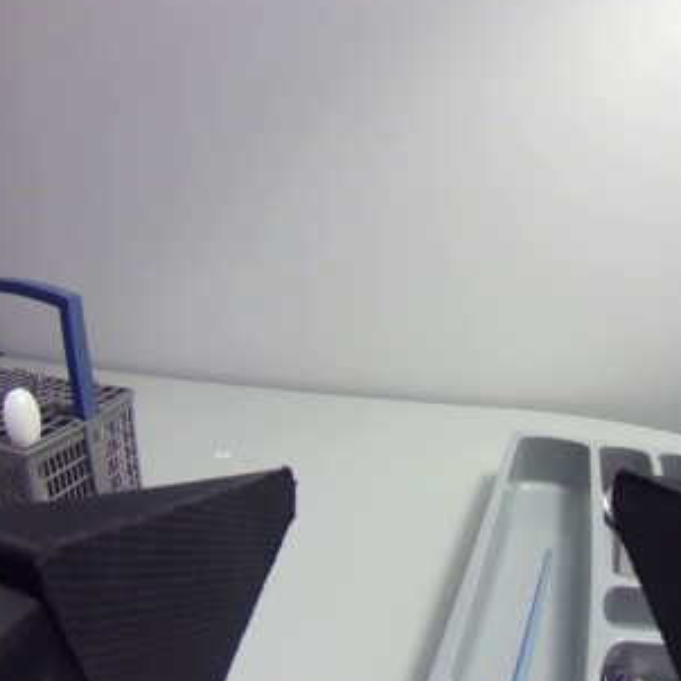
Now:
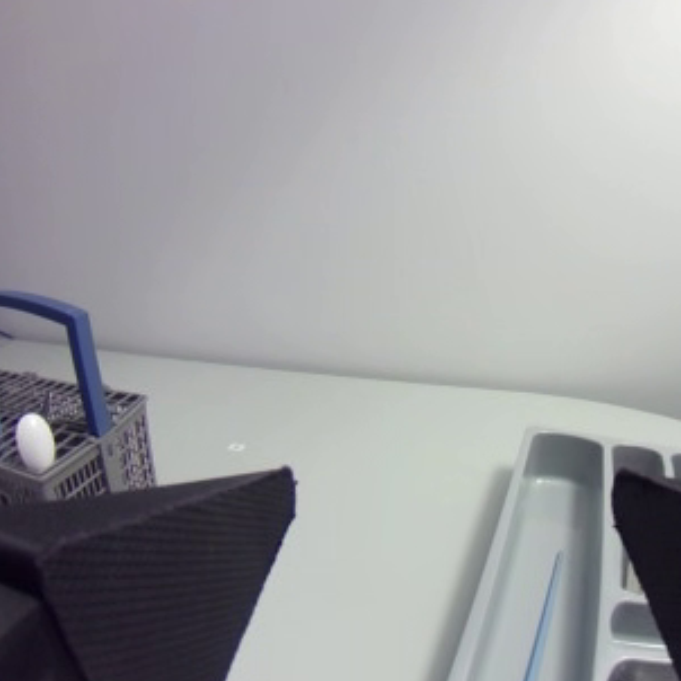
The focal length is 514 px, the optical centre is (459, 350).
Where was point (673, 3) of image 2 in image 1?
[648, 24]
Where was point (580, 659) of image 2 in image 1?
[573, 648]
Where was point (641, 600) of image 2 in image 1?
[636, 587]
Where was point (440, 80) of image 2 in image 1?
[425, 101]
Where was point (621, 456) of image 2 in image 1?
[608, 458]
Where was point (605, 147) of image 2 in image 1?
[585, 165]
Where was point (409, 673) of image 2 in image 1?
[395, 663]
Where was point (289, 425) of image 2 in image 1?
[277, 437]
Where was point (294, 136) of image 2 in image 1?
[283, 156]
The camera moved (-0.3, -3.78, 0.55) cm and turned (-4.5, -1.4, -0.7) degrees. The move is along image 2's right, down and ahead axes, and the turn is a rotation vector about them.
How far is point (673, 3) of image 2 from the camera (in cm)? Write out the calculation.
Match in image 1: (648, 24)
Lens distortion: too large to triangulate
Depth ≈ 63.8 cm
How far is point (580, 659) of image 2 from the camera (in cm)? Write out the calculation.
Match in image 1: (573, 648)
Lens distortion: too large to triangulate
Depth ≈ 29.3 cm
